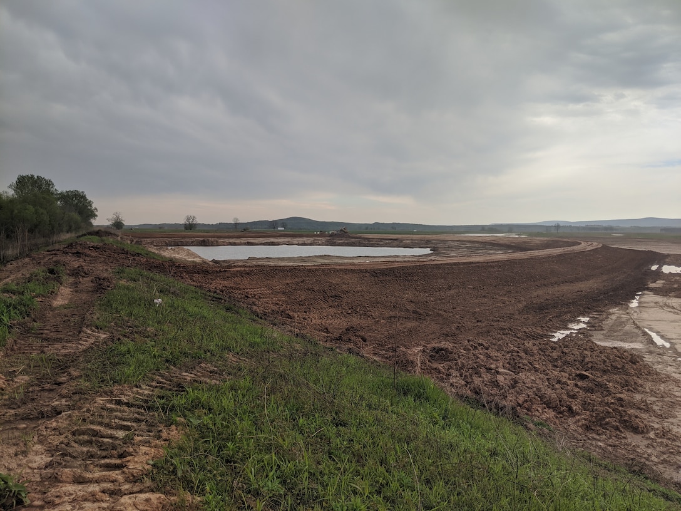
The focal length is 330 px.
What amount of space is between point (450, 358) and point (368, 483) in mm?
7151

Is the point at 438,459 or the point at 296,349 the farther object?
the point at 296,349

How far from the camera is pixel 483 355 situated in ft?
33.2

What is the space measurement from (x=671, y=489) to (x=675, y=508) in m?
1.09

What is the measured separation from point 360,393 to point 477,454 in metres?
1.98

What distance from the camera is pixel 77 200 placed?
56625 millimetres

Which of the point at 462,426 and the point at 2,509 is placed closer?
the point at 2,509

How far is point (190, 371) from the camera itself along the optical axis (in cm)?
525

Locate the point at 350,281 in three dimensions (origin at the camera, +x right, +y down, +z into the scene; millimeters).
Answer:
(576, 1542, 19547)

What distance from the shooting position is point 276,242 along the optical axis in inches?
2195

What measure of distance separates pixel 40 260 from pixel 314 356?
1556 centimetres

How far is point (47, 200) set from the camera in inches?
1236

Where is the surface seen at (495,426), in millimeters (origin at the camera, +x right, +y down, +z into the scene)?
(2592, 2853, 5508)

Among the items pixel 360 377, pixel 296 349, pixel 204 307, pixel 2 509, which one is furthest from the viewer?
pixel 204 307

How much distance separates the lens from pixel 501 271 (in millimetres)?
25000

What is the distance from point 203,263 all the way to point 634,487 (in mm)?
24182

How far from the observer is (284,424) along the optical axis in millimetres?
4000

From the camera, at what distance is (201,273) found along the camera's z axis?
59.5 ft

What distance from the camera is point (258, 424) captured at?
3918mm

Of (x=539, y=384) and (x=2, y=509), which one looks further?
(x=539, y=384)

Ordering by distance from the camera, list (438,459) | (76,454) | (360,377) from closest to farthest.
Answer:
1. (76,454)
2. (438,459)
3. (360,377)

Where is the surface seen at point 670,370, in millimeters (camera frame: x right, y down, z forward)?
(9473, 3295, 9445)

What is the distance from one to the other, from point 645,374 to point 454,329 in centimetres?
547
